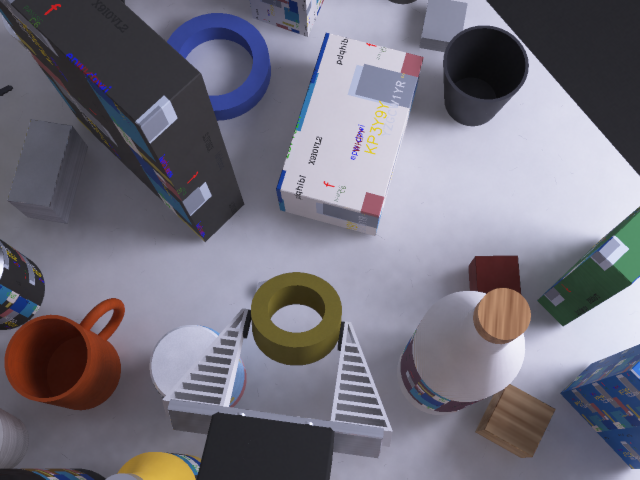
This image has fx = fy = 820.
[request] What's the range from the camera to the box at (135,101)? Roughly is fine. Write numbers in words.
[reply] fifty-three centimetres
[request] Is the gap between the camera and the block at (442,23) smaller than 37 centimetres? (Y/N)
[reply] N
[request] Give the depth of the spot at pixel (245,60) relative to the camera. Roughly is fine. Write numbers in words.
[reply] eighty-four centimetres
